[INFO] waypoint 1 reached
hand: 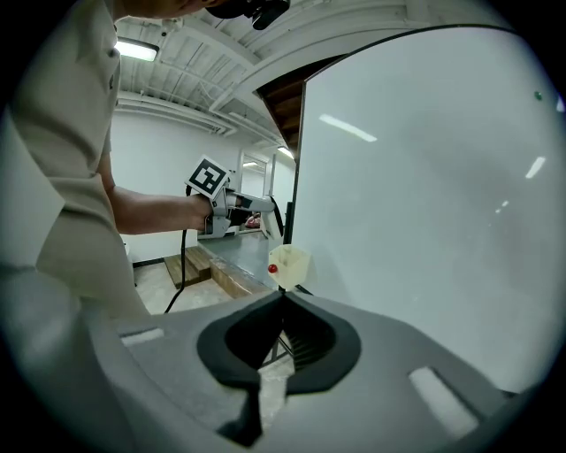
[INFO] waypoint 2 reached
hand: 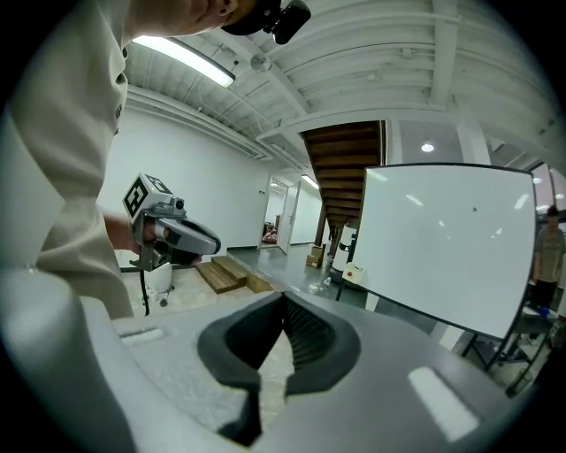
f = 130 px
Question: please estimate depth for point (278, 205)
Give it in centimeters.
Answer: Around 444.7cm

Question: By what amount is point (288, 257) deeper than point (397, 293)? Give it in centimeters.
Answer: Around 274.1cm

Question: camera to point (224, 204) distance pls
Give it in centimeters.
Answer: Around 260.5cm

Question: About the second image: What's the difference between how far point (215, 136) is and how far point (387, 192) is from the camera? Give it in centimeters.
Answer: Around 123.5cm

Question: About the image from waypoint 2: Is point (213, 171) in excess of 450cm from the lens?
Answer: No

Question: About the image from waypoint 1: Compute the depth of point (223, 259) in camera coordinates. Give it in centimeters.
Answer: Around 182.7cm

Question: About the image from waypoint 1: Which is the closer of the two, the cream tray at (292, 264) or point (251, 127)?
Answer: The cream tray at (292, 264)

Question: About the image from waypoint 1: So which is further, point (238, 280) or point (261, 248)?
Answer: Point (261, 248)

